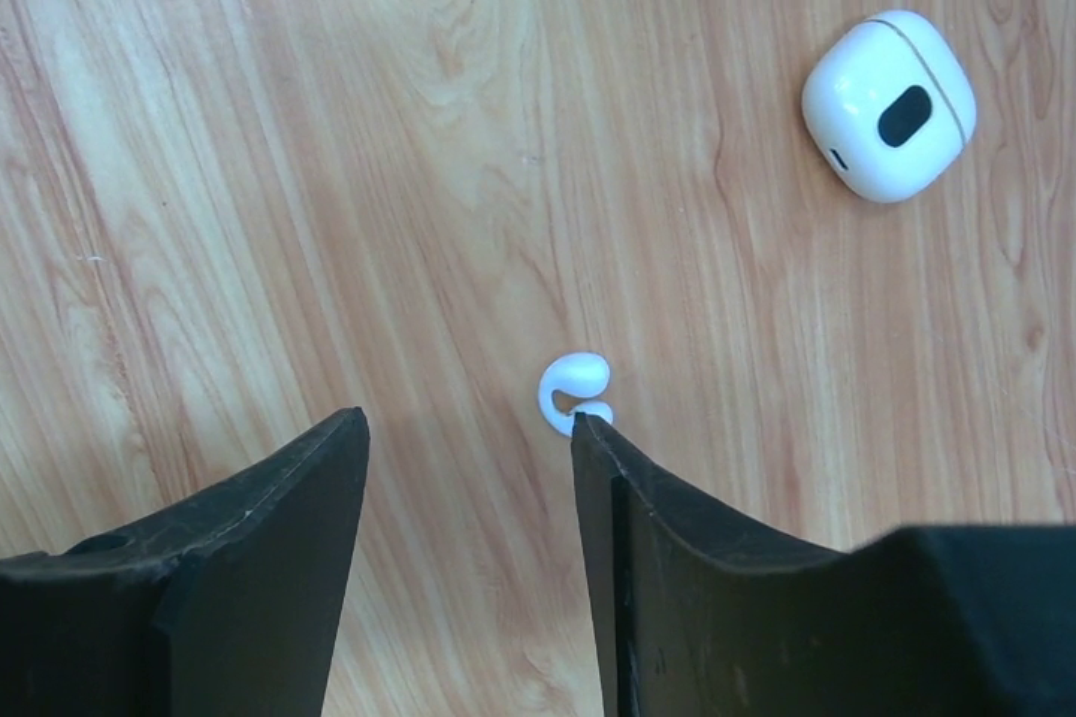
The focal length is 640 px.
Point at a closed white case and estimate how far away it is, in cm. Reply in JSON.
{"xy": [891, 105], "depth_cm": 18.8}
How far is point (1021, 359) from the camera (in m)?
0.244
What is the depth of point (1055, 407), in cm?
25.2
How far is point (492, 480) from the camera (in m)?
0.206
